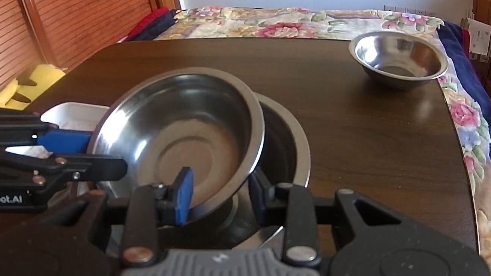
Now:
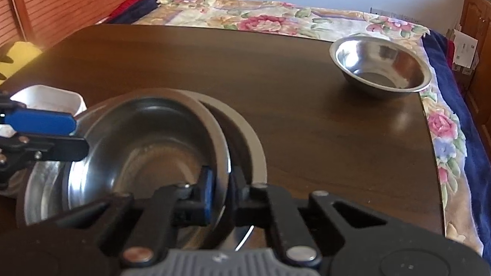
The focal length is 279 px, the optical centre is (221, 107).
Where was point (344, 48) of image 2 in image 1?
[362, 44]
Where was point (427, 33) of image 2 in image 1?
[441, 25]
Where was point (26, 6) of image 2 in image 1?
[45, 30]
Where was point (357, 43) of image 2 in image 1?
[374, 38]
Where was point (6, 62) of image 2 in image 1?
[30, 85]
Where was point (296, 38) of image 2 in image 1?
[315, 40]
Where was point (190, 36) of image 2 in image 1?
[212, 46]
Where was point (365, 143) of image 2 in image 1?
[391, 132]
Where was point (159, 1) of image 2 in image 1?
[176, 17]
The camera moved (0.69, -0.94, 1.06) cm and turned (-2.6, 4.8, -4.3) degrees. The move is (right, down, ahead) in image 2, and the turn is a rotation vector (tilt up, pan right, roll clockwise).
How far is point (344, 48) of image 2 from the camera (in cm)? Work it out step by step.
In image 1: (362, 44)
Lens distortion: too large to triangulate
Depth: about 32.4 cm
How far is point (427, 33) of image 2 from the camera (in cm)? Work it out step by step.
In image 1: (441, 25)
Lens distortion: too large to triangulate
Depth: about 98.1 cm
